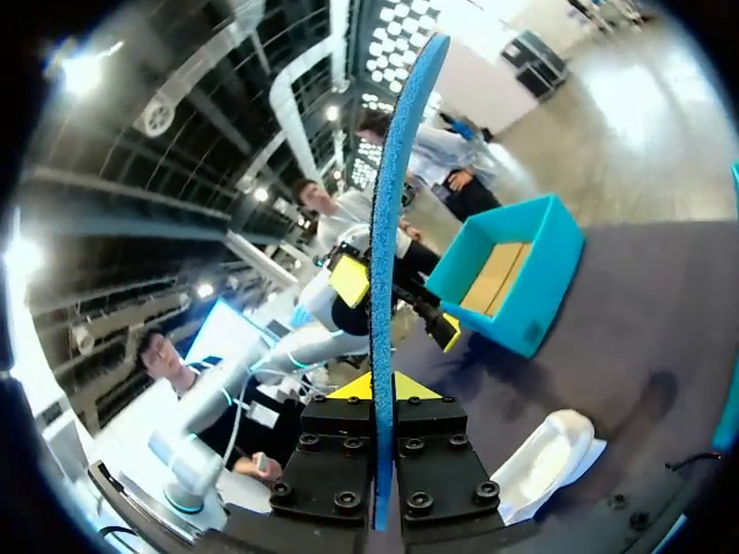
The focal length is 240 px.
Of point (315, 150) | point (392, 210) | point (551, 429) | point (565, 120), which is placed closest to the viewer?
point (392, 210)

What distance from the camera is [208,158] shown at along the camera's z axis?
379.2 centimetres

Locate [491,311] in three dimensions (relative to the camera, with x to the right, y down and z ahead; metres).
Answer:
(0.273, 0.070, 0.587)

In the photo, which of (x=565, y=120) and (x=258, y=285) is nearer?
(x=565, y=120)

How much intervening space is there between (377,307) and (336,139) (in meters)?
8.00

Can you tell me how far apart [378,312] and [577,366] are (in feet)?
1.33

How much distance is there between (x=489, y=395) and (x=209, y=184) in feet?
21.39

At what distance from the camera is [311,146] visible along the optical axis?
6.32 meters

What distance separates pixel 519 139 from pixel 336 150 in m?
5.34

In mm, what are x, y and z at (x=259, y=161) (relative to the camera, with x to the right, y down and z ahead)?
(-3353, -3255, 5213)

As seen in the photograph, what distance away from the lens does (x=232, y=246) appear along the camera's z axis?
5.62m

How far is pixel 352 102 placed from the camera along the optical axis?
591.9cm

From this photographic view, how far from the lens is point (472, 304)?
685 mm

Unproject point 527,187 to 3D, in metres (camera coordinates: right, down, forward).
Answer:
(1.675, -1.144, 2.374)

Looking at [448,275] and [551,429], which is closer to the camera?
[551,429]

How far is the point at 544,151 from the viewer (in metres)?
2.37

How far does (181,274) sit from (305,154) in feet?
16.13

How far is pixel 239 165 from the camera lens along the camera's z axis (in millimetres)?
4848

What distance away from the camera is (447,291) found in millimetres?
731

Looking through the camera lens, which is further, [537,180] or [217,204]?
[217,204]

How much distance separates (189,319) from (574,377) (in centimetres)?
805.7

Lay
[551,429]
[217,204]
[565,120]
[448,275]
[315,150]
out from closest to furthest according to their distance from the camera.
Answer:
[551,429], [448,275], [565,120], [217,204], [315,150]

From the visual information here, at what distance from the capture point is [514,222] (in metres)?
0.56
